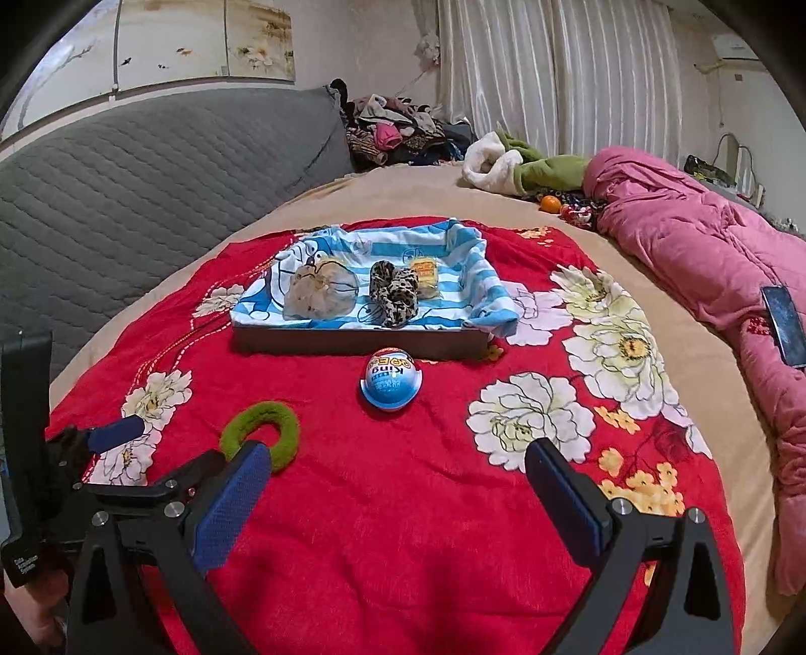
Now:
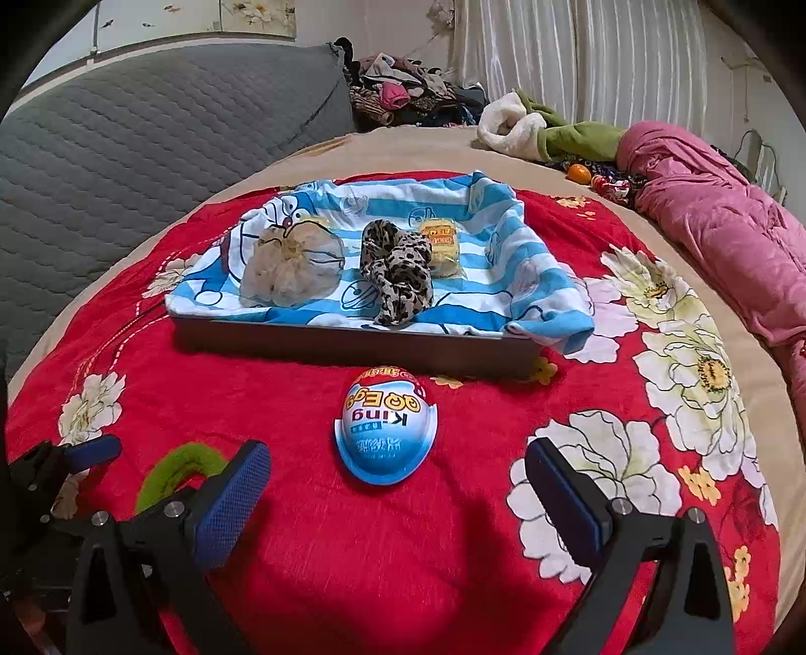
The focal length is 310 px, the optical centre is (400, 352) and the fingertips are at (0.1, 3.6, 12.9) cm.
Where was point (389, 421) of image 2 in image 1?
[393, 371]
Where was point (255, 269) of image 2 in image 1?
[297, 295]
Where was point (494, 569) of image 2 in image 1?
[460, 460]
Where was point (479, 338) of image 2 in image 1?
[447, 331]
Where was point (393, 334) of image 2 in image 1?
[394, 331]
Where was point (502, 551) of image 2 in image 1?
[464, 450]
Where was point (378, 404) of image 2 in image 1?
[386, 363]
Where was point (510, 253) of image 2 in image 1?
[472, 278]
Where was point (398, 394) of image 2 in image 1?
[398, 358]
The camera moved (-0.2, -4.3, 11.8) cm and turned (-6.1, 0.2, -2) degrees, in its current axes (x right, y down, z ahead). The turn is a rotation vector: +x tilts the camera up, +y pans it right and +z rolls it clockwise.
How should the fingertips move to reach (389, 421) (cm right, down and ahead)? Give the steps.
In image 1: (393, 371)
Lens distortion: small
With the camera's turn undone = (393, 371) rotated by (6.1, -0.2, 2) degrees = (392, 338)
Parallax in y = 338 - 421 = -83 px
Pixels from centre = 338 - 352 = -14 px
Depth = (focal length * move down - pixels from centre * move ahead) / parallax = (310 * (-4.3) - (-14) * 11.8) / (-83) = (-1333 - (-165.2)) / (-83) = -1167.8 / (-83) = 14.1 cm
Right of the camera = (x - centre x) * depth / focal length = (389 - 400) * 14.1 / 310 = -0.5 cm
Down from the camera = (y - centre y) * depth / focal length = (421 - 352) * 14.1 / 310 = 3.1 cm
From the fingertips = (right, down, depth) - fingertips = (-0.5, 3.1, 14.1) - (0.1, 3.6, 12.9) = (-0.6, -0.5, 1.2) cm
Is that point where the fingertips would close? maybe
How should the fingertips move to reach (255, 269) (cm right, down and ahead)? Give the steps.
In image 1: (297, 295)
Lens distortion: too large to triangulate
Depth ≈ 25.1 cm
Right of the camera ≈ -13.1 cm
Down from the camera ≈ -7.4 cm
From the fingertips = (right, down, depth) - fingertips = (-13.1, -7.4, 25.1) - (0.1, 3.6, 12.9) = (-13.2, -11.0, 12.2) cm
Is that point where the fingertips would close? no
